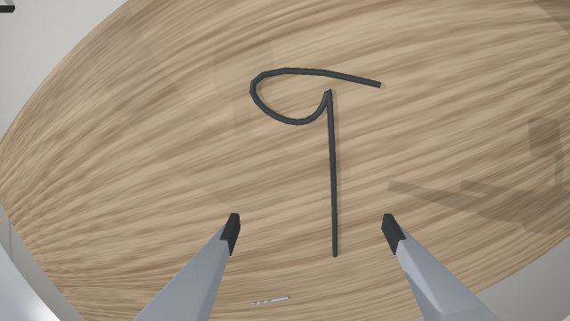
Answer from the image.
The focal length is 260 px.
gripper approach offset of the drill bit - 0.118 m
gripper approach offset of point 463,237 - 0.110 m
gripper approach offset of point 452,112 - 0.106 m
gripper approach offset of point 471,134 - 0.106 m
